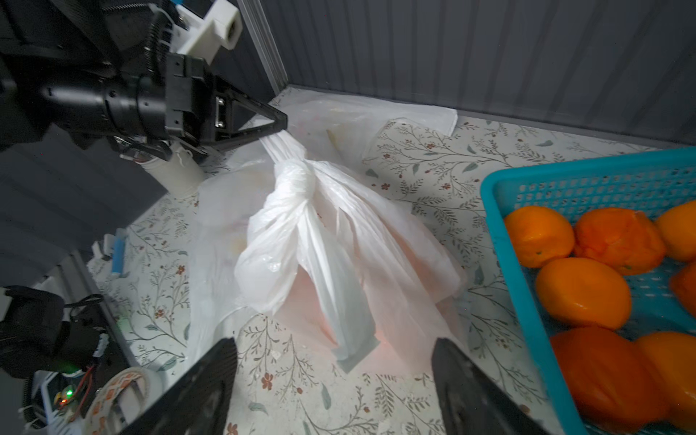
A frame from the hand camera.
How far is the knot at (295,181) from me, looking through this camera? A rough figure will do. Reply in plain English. Roughly 196 millimeters from the viewpoint.
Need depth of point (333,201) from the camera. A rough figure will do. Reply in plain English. That's 203 millimeters.
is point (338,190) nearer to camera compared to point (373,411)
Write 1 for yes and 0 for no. 1
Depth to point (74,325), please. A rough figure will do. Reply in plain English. Around 386 millimeters.
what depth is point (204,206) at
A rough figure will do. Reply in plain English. 558 millimeters or so.
